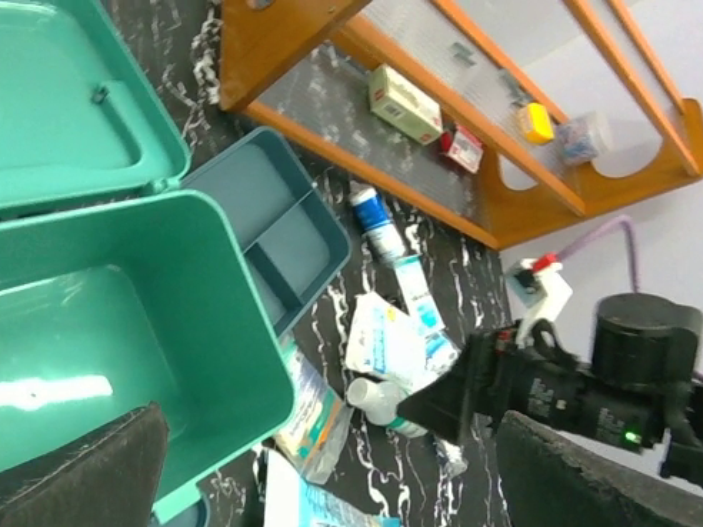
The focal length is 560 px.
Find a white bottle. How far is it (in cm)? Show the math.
Position in the image: (377, 399)
Opposite edges: (381, 425), (396, 385)
Size in the image = √((396 - 381)² + (425 - 385)²) = 43 px
Physical size ≈ 4.4 cm
Depth = focal length · physical size / size in the image = 560 · 4.4 / 43 = 57.3 cm
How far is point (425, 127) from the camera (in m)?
0.748
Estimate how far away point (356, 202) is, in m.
0.631
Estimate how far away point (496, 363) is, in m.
0.464
